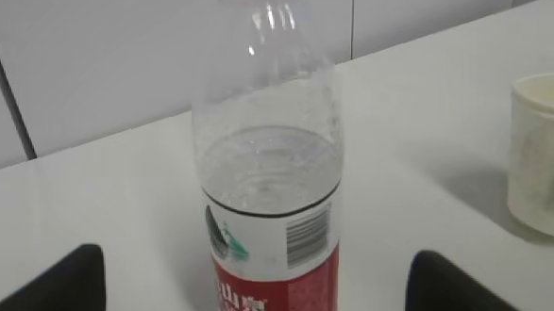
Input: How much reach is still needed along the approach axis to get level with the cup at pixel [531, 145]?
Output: about 17 cm
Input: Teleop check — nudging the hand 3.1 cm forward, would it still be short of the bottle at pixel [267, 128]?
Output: yep
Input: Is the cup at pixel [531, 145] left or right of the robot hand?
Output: right
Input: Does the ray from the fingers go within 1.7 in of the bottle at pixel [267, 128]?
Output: yep
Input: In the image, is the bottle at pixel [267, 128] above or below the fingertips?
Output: above
